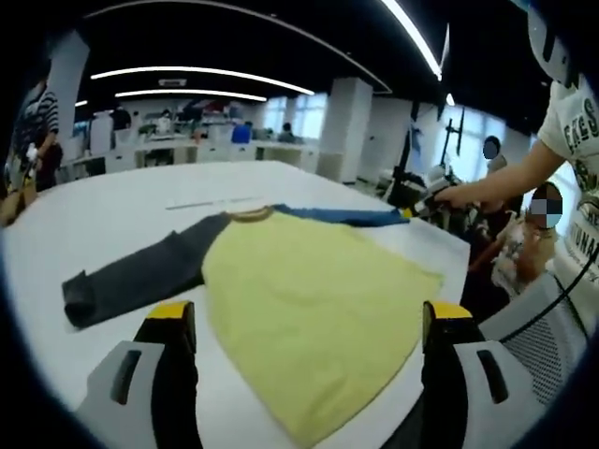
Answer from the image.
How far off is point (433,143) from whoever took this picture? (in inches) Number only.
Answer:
137.2
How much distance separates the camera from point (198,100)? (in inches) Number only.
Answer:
174.4
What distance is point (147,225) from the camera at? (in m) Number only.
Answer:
0.320
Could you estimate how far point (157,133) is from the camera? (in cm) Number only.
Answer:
381.9
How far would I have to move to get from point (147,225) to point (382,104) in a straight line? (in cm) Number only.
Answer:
535.7
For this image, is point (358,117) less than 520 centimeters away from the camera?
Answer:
Yes
